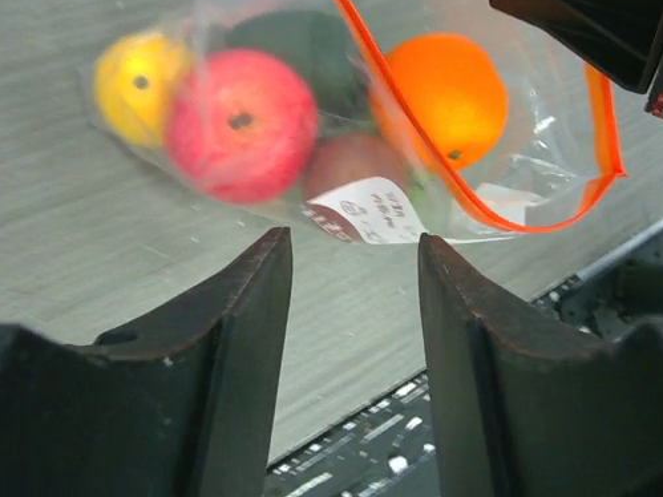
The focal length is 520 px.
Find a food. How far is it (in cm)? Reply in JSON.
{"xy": [243, 118], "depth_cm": 25.2}
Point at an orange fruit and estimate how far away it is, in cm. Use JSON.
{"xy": [449, 85], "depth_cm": 26.4}
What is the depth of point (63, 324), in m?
0.33
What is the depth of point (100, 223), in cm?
34.0
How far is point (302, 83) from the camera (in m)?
0.26
